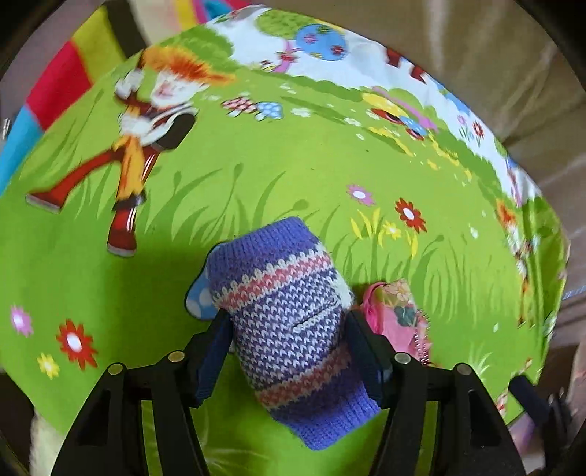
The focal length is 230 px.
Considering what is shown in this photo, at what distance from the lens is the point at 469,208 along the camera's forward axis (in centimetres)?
23.8

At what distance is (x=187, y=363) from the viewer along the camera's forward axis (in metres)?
0.069

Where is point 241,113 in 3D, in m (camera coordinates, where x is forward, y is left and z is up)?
(0.189, 0.047, 0.138)

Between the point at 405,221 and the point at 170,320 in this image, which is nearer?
the point at 170,320

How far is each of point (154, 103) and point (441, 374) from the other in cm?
30.0

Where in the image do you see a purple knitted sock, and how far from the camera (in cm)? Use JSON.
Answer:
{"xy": [289, 315], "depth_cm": 10.1}

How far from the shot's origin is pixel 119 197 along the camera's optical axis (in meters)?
0.132

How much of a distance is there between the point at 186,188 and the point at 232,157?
0.045 metres

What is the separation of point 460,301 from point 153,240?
0.270 metres

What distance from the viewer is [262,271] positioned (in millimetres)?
107

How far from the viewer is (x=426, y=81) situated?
29.4cm

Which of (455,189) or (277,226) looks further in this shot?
(455,189)

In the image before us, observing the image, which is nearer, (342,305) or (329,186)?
(342,305)

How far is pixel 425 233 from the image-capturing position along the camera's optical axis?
190 mm

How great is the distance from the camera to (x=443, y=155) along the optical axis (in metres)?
0.271

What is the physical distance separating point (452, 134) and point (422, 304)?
0.394 meters

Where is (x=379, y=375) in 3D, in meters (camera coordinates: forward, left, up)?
(0.066, -0.032, -0.043)

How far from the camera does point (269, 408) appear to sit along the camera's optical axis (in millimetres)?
97
